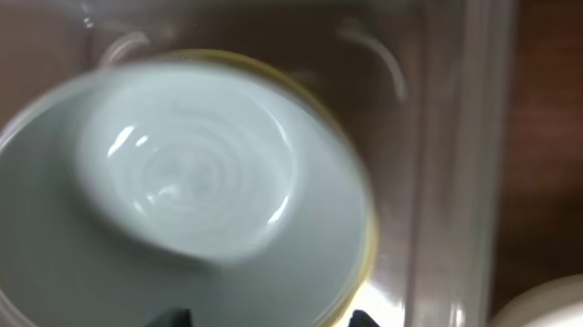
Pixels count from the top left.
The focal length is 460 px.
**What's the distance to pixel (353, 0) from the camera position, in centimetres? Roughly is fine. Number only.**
18

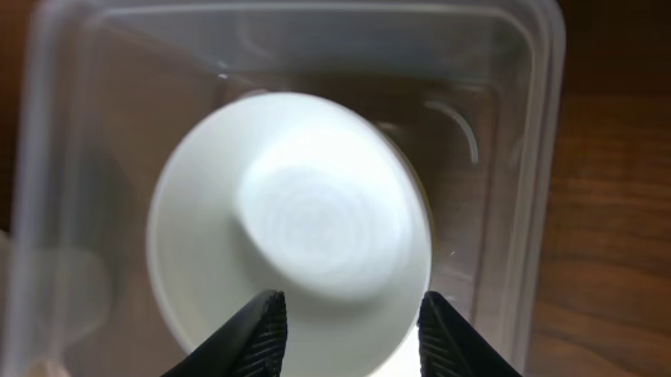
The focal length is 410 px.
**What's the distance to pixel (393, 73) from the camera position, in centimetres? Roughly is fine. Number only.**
20

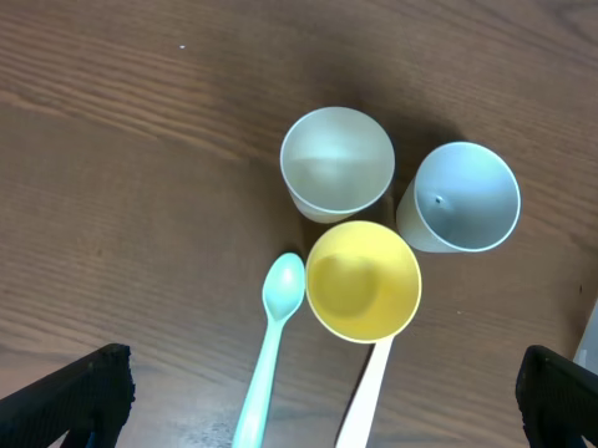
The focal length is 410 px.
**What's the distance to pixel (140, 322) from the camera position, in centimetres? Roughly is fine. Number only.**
32

